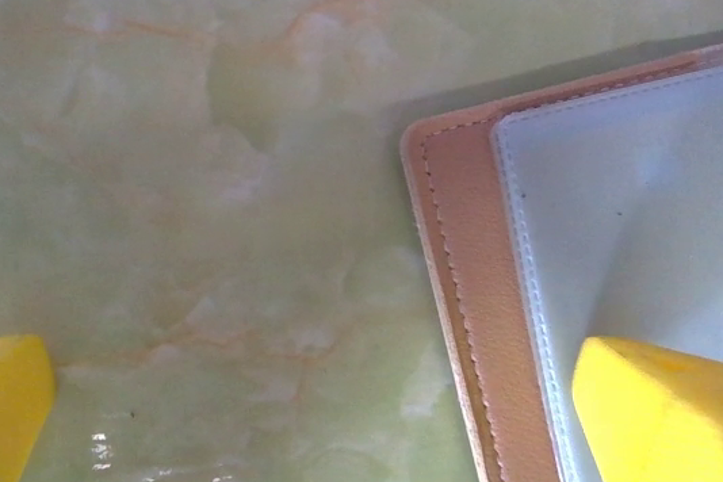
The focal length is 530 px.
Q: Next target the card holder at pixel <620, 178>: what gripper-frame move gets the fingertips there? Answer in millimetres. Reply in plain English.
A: To get to the card holder at pixel <620, 178>: 58 millimeters right, 22 millimeters up and 18 millimeters forward.
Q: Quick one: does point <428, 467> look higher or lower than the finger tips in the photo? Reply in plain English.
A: In the photo, point <428, 467> appears lower than the finger tips.
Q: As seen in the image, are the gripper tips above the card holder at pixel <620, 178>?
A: No.
